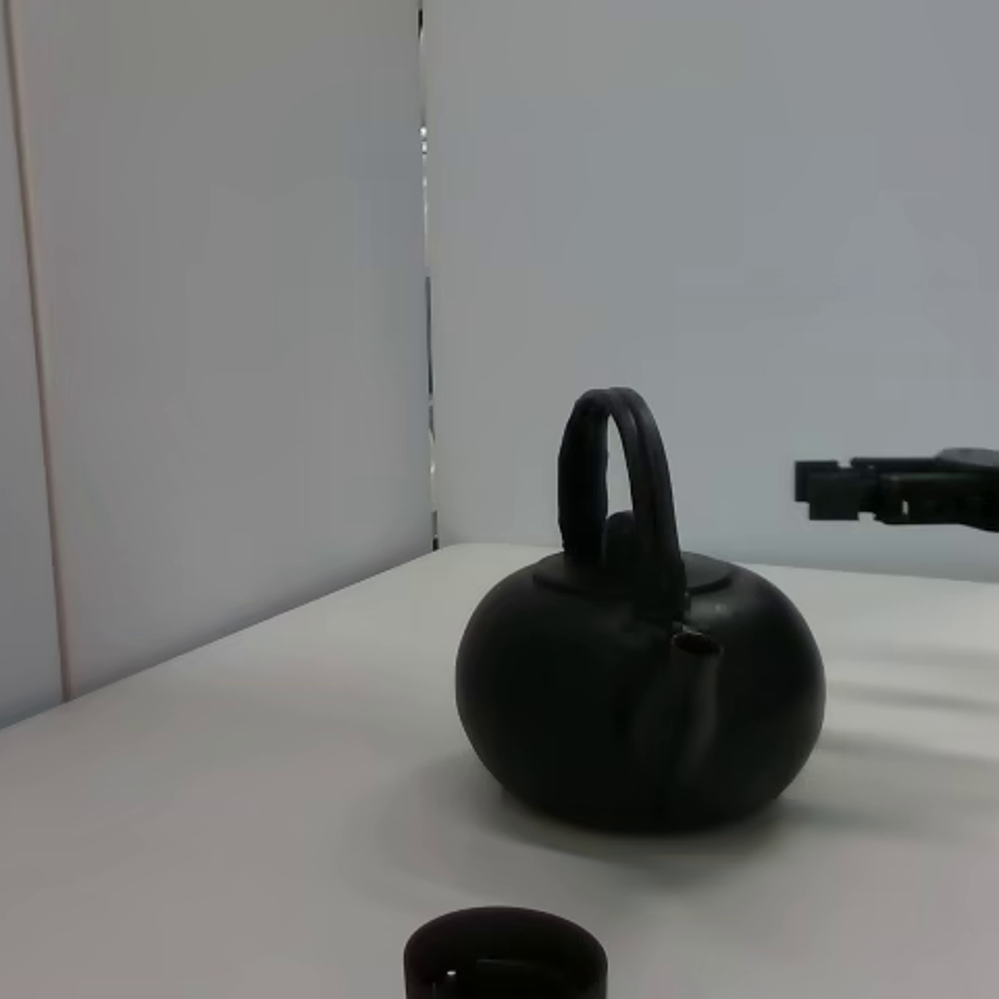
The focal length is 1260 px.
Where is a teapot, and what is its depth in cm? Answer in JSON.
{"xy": [642, 677], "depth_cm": 40.6}
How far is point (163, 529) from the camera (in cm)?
70.1
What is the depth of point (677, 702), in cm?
40.6
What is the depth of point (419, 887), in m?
0.422
